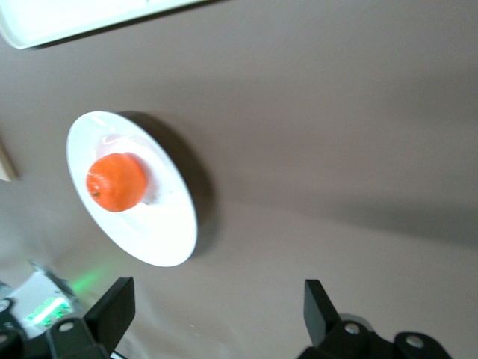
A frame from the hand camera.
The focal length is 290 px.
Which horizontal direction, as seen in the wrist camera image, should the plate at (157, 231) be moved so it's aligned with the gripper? Right
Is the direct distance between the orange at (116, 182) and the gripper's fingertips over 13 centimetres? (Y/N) Y
